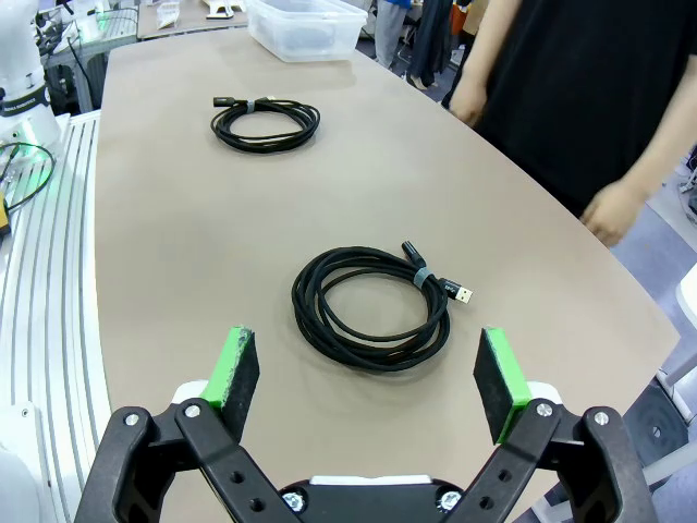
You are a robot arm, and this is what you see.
Prompt: Guess how far the point at (221,453) is from the lens.
A: 30.9 centimetres
B: 7.6 centimetres
C: 3.8 centimetres
D: 15.4 centimetres
Response: B: 7.6 centimetres

Prompt: How far does the camera sit from the point at (529,226)?
A: 217.7 centimetres
B: 130.5 centimetres
C: 46.9 centimetres
D: 78.2 centimetres
Response: C: 46.9 centimetres

Prompt: So how far is the point at (457,140) from the point at (221,453)?
A: 108.0 centimetres
B: 61.5 centimetres
C: 189.8 centimetres
Response: B: 61.5 centimetres

Prompt: Which is at less depth: the point at (527,208) or the point at (353,27)?
A: the point at (527,208)
B: the point at (353,27)
Response: A: the point at (527,208)

